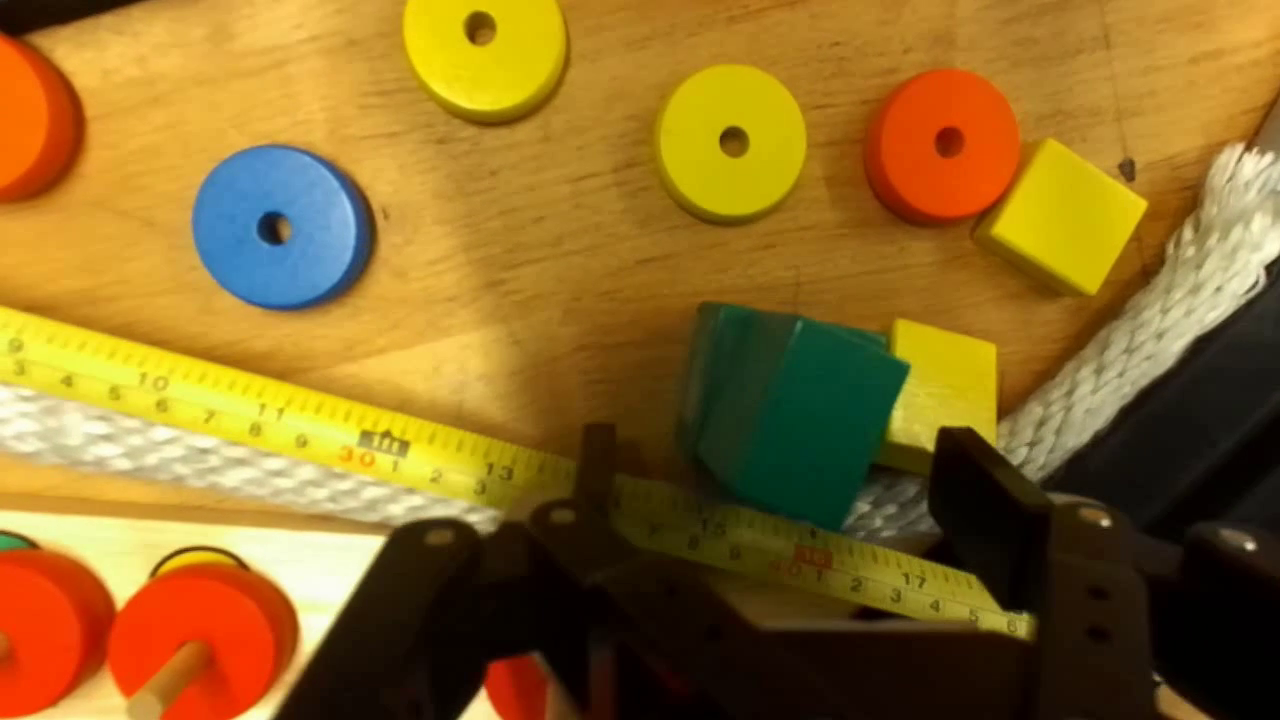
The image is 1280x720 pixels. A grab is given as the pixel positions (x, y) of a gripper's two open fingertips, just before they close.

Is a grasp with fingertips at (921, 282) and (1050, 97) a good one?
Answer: Yes

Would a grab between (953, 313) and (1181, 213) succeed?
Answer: No

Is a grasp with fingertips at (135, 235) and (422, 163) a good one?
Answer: Yes

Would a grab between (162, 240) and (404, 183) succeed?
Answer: Yes

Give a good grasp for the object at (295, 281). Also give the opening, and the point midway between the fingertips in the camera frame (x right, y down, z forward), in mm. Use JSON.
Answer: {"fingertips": [[142, 256], [433, 200]], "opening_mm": 69, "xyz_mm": [-84, -32, 174]}

